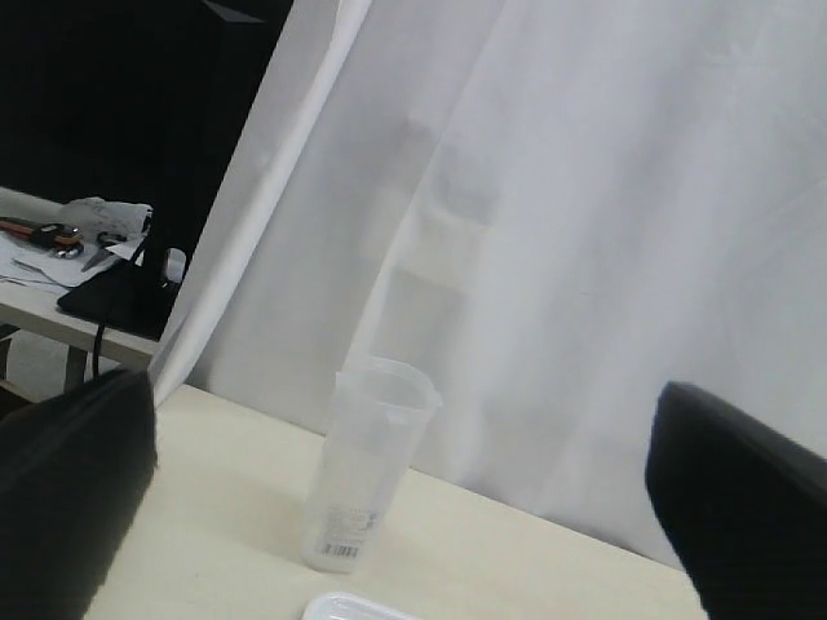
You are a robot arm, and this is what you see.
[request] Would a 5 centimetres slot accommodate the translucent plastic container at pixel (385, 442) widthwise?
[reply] No.
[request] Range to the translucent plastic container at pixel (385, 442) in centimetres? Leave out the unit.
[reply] 49.0
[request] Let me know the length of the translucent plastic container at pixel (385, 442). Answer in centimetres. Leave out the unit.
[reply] 18.2
